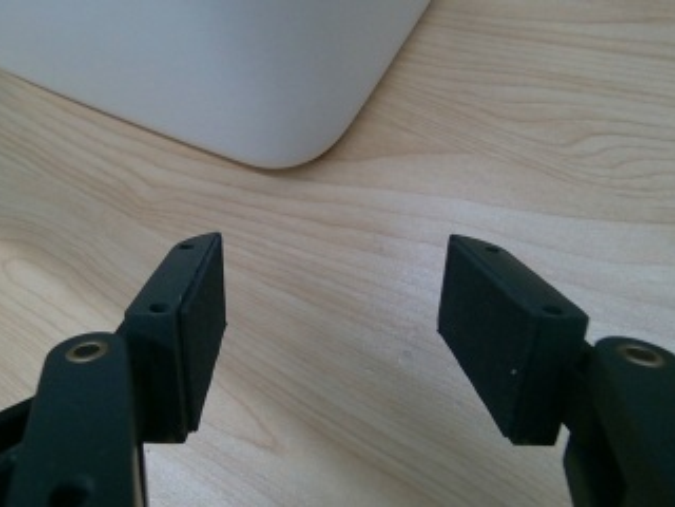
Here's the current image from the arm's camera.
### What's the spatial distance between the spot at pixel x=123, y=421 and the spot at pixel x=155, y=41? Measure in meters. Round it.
~0.13 m

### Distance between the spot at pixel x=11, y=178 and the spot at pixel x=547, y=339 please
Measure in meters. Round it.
~0.25 m

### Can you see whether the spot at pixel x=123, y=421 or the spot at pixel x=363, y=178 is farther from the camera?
the spot at pixel x=363, y=178

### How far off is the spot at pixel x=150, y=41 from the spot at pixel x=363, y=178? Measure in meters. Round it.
~0.09 m

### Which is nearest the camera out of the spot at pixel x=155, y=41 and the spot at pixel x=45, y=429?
the spot at pixel x=45, y=429

